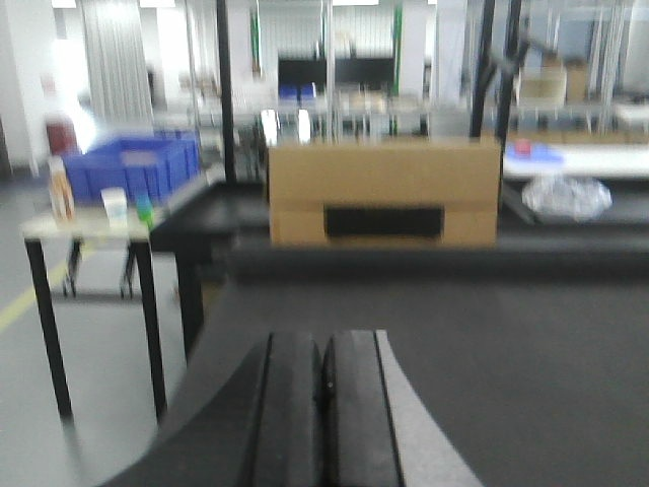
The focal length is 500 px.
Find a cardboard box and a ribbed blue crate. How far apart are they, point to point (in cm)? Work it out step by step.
Cardboard box: pixel (395, 183), depth ≈ 99.1 cm
Ribbed blue crate: pixel (152, 166), depth ≈ 153.1 cm
Gap in the image plane ≈ 66.1 cm
Depth gap = 153.1 − 99.1 = 54.0 cm
Distance = √(gap in the image plane² + depth gap²) = √(66.1² + 54.0²) = 85.4 cm
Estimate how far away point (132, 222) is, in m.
1.480
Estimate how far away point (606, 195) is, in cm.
168.3
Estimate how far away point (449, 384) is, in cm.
72.0
